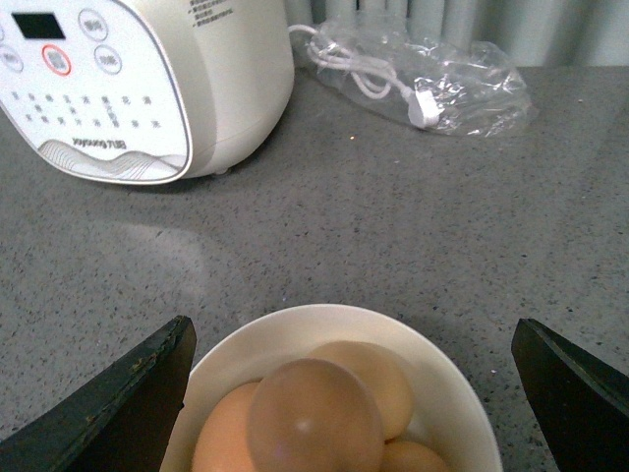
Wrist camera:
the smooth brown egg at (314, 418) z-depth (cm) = 10
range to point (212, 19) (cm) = 24
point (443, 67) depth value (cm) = 34
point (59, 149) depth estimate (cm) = 29
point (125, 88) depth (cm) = 24
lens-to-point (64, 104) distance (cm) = 26
